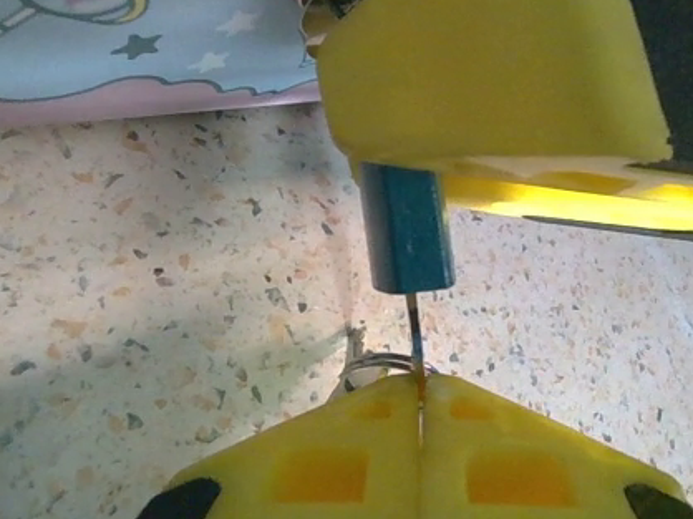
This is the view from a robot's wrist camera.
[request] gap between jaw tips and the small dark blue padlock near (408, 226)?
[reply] About 29 millimeters from the small dark blue padlock near (408, 226).
